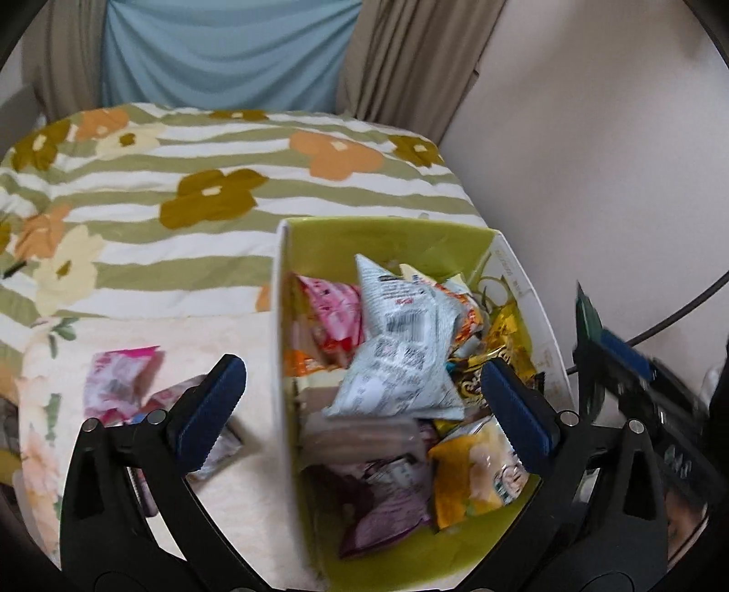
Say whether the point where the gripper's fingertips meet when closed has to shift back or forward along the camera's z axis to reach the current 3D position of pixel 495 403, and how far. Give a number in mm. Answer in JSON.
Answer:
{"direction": "back", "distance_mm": 40}

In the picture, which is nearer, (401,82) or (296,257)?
(296,257)

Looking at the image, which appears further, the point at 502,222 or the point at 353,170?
the point at 502,222

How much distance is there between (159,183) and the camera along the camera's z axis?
58.0 cm

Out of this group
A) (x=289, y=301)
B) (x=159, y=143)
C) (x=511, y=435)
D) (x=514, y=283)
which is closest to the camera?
(x=511, y=435)

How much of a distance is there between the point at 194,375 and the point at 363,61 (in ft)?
3.879

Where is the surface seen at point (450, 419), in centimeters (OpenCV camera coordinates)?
(6.9, 11.2, 19.6)

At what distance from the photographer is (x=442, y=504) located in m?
0.146

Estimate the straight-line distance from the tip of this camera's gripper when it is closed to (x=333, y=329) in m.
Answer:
0.077

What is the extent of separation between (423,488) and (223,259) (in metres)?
0.520

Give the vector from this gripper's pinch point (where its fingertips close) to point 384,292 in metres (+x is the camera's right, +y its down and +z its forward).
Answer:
(0.014, -0.025, 0.057)

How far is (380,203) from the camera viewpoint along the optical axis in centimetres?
76.3

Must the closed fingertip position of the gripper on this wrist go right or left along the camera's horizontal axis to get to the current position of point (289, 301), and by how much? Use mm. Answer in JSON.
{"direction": "left", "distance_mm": 65}

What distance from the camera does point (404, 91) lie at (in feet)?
3.628

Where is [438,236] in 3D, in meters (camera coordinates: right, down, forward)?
(0.081, -0.046, 0.298)

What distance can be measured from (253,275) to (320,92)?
1073 mm

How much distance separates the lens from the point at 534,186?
2.554ft

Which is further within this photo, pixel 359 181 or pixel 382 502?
pixel 359 181

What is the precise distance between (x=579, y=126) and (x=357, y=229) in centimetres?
82.6

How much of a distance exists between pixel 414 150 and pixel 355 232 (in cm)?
89.3

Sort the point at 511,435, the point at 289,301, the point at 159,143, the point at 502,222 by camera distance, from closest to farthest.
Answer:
the point at 511,435
the point at 289,301
the point at 159,143
the point at 502,222

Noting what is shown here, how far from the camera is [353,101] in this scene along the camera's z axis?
106.4cm

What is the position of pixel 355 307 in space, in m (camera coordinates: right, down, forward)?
(-0.007, 0.023, 0.224)

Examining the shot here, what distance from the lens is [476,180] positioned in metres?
1.048

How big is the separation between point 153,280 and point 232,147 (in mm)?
471

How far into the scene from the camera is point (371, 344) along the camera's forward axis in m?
0.180

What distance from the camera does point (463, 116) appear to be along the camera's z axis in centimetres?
106.8
